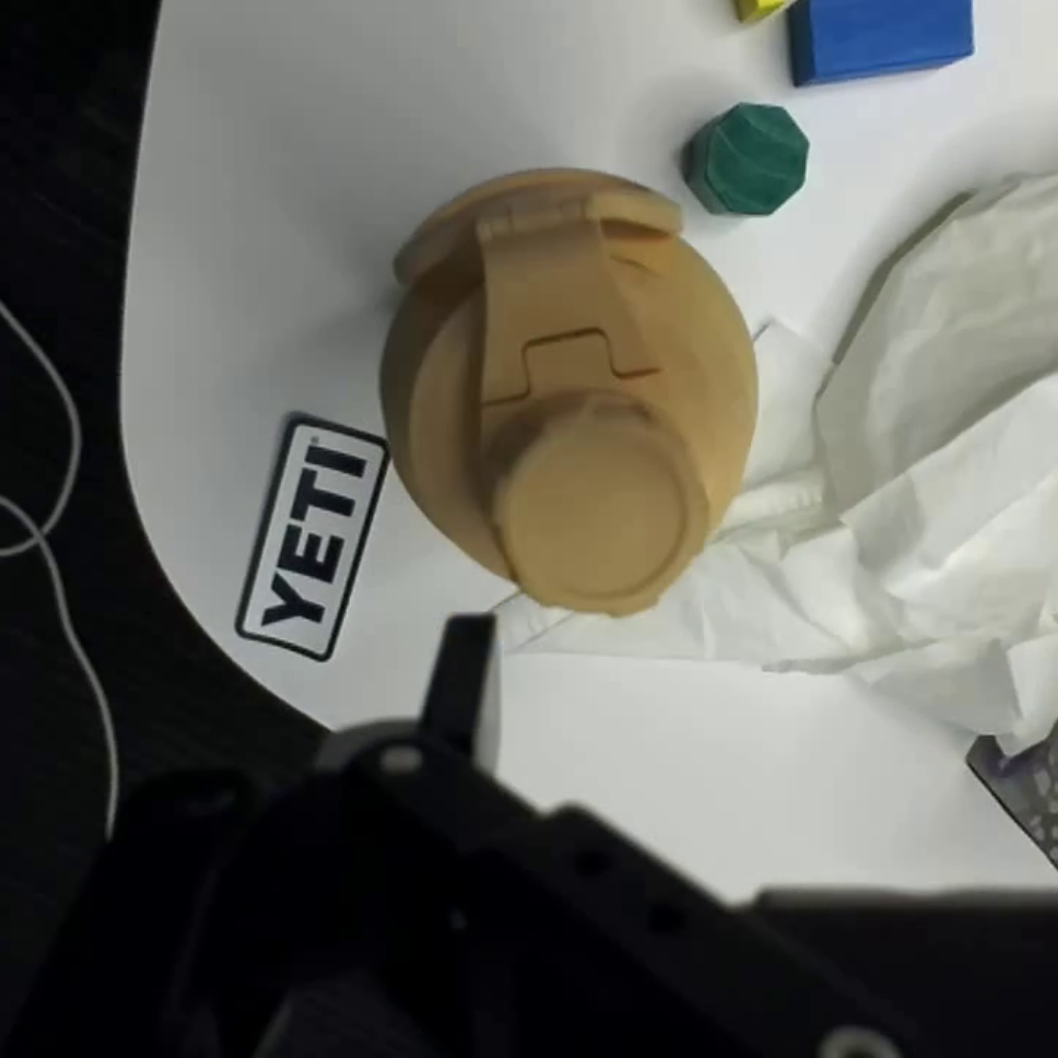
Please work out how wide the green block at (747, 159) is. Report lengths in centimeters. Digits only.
4.6
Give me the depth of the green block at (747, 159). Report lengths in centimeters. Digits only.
40.6
